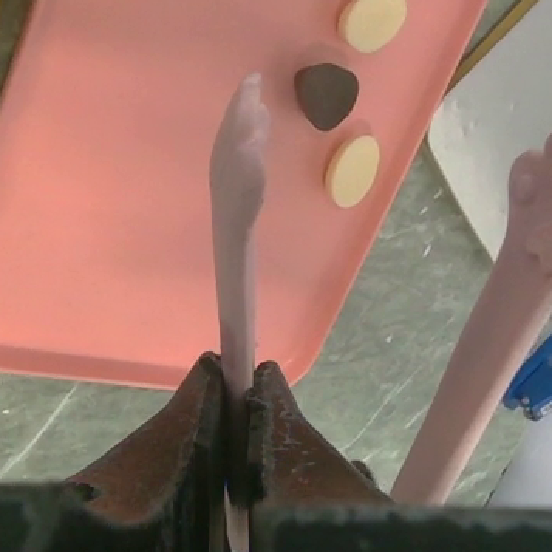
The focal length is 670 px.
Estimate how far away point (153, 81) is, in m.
0.292
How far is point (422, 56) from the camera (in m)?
0.365
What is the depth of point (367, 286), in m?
0.432
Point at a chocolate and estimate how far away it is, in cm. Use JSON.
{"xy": [325, 82], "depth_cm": 32.3}
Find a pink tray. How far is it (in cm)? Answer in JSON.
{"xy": [189, 2], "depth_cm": 28.5}
